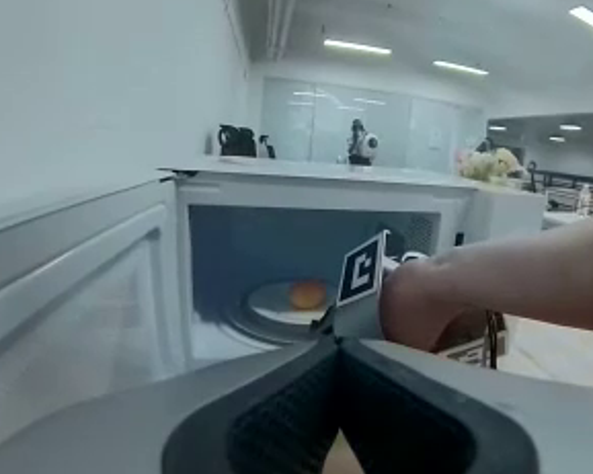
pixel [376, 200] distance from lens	32 centimeters
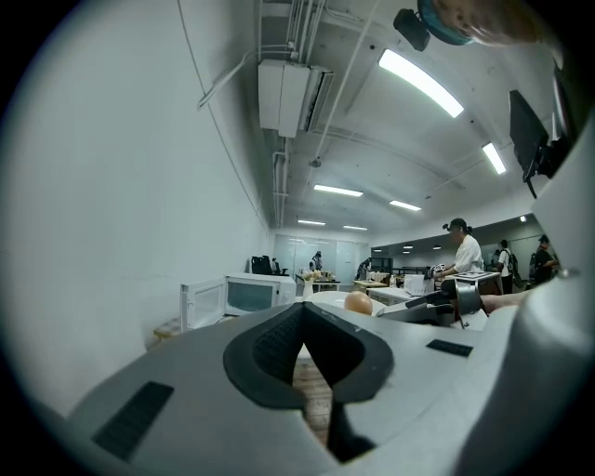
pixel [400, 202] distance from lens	325 centimeters
